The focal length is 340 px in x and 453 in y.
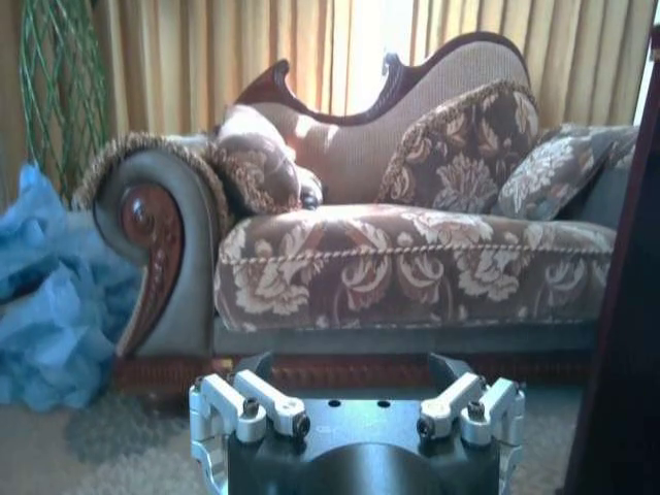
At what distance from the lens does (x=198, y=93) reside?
218.6 cm

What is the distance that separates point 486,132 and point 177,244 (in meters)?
1.36

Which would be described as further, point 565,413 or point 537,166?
point 537,166

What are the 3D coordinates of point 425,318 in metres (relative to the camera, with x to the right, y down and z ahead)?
(0.248, 0.140, 0.920)

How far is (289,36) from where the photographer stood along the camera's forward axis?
2207 mm

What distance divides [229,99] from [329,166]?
0.95 metres

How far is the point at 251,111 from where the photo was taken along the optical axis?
4.549 feet

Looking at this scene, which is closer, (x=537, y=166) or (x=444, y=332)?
(x=444, y=332)

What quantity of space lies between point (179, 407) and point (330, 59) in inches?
72.87

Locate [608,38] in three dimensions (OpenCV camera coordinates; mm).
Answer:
(2016, -1167, 2462)

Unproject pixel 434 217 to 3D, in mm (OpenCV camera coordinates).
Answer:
(306, -76, 1031)

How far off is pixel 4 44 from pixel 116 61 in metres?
0.49

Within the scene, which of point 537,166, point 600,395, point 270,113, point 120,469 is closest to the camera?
point 600,395

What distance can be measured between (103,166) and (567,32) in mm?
2962

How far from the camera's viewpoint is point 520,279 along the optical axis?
3.124 ft

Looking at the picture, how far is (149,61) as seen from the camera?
2.06 metres

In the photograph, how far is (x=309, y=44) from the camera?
2.24m

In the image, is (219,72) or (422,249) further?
(219,72)

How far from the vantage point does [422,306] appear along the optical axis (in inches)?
36.05

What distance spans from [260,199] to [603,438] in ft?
2.96

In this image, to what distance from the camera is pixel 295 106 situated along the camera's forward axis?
1701 mm

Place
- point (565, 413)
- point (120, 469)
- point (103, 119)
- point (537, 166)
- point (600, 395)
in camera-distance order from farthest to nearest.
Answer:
1. point (103, 119)
2. point (537, 166)
3. point (565, 413)
4. point (120, 469)
5. point (600, 395)

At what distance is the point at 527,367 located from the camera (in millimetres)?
1089
